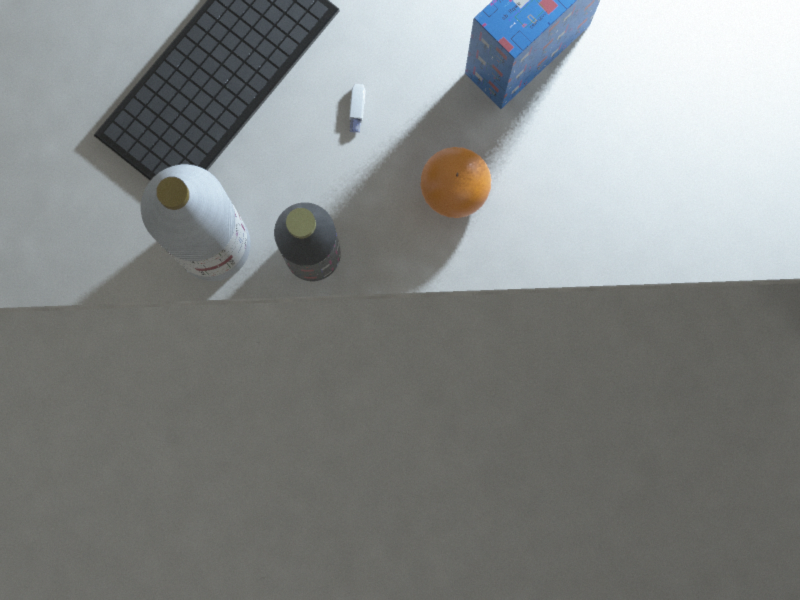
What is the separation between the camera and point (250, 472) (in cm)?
245.9

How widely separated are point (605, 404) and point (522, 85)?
90.8cm

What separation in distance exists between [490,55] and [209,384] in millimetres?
1076

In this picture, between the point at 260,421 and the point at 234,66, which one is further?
the point at 260,421

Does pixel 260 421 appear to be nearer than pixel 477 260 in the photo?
No

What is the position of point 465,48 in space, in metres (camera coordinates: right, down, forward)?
(0.078, -0.301, 1.731)

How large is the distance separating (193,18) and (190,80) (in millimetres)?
76

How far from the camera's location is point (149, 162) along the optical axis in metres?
1.697

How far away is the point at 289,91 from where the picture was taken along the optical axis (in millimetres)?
1725

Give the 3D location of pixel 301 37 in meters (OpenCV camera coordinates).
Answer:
(-0.117, -0.311, 1.715)

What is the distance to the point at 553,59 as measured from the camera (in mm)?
1727

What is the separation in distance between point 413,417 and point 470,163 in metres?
0.903

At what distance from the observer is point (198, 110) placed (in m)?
1.704

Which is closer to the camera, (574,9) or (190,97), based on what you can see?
(574,9)

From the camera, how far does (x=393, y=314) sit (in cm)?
249.2

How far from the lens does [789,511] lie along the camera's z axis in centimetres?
245.1

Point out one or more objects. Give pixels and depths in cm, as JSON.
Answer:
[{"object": "keyboard", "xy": [212, 81], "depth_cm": 170.9}]

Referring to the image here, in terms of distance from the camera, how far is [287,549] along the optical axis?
8.014ft
